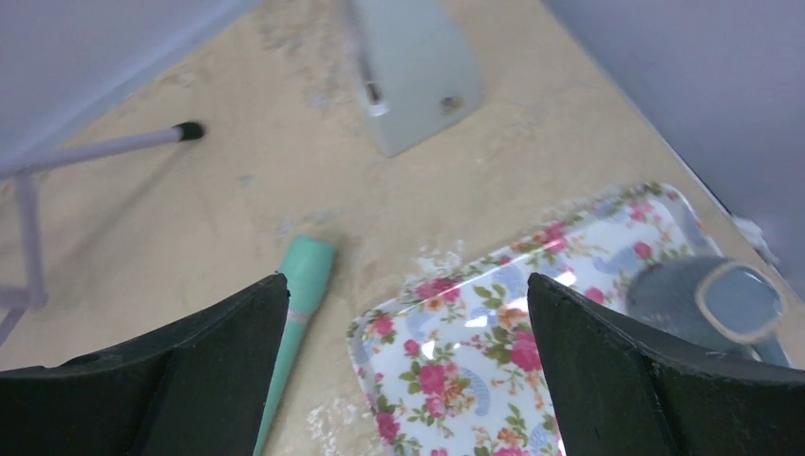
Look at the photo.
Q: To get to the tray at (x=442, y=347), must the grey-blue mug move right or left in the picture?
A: left
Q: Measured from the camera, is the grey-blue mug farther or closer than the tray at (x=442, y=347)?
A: closer
